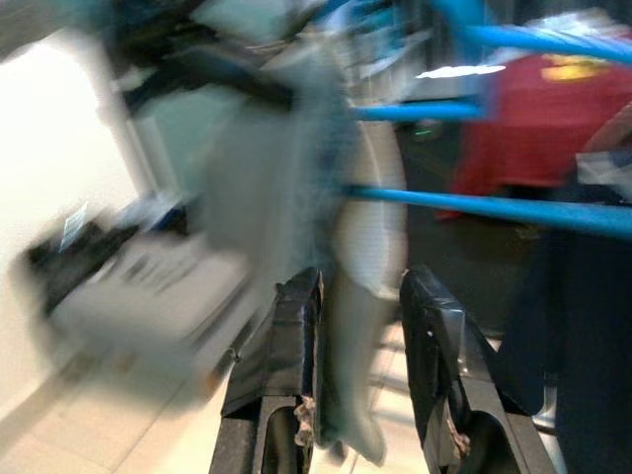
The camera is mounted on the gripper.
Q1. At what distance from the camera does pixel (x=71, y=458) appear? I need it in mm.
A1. 902 mm

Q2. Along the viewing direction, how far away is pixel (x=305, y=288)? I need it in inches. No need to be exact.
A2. 3 in

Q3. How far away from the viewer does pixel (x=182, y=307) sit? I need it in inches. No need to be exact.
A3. 34 in

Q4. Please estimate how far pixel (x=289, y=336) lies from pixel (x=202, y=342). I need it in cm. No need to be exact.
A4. 85 cm

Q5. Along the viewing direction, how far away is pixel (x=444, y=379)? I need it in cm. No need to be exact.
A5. 7 cm

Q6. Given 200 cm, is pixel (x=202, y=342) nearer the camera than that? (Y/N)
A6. Y

